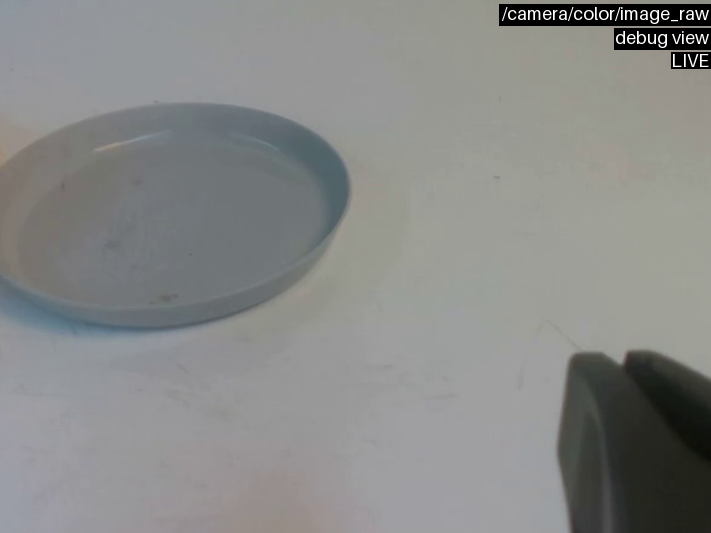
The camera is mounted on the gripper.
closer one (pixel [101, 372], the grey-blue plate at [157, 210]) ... pixel [101, 372]
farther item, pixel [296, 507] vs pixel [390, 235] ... pixel [390, 235]
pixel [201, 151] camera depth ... 43 centimetres
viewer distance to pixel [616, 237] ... 40 centimetres
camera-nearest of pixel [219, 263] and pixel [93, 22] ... pixel [219, 263]
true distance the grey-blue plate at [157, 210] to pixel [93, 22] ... 25 centimetres
